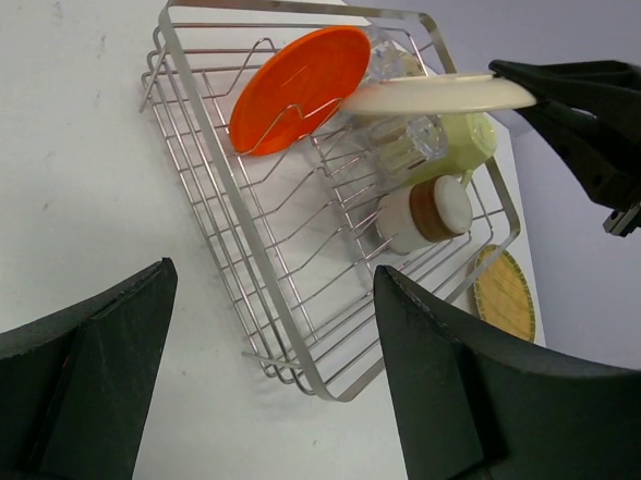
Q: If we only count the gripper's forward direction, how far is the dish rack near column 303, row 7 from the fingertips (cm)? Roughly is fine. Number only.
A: 31
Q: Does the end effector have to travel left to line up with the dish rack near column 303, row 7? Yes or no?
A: no
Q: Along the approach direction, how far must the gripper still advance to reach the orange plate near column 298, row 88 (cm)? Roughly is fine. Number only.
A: 23
